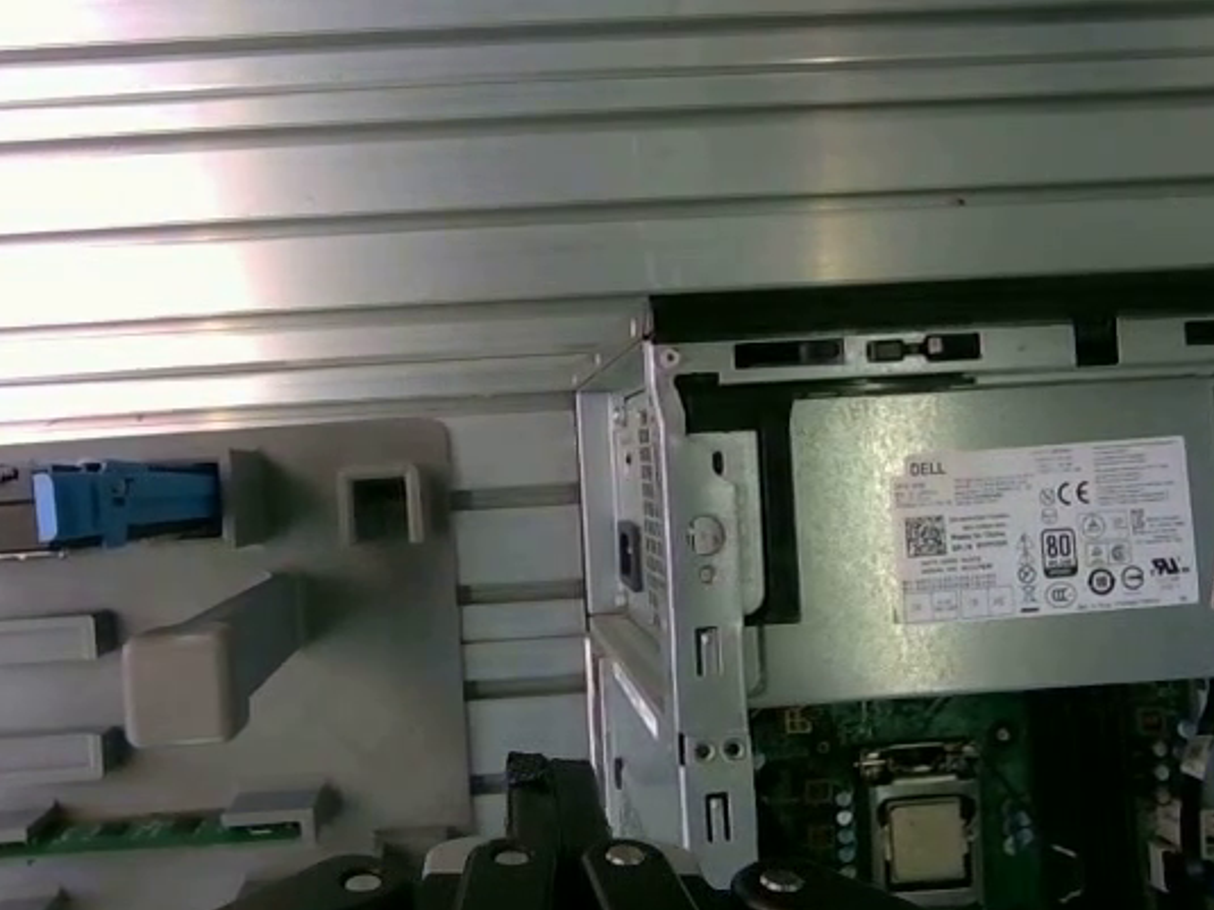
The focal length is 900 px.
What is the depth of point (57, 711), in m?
0.362
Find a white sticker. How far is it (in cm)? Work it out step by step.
Location: (1051, 529)
Opposite edges: (896, 540), (1193, 521)
Size in the image = sqrt((1193 - 896)**2 + (540 - 521)**2) = 298 px
Real size ~ 7.7 cm
Distance = focal length * real size / size in the image = 900 * 7.7 / 298 = 23.3 cm
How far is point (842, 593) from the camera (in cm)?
22.1
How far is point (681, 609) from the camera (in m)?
0.206
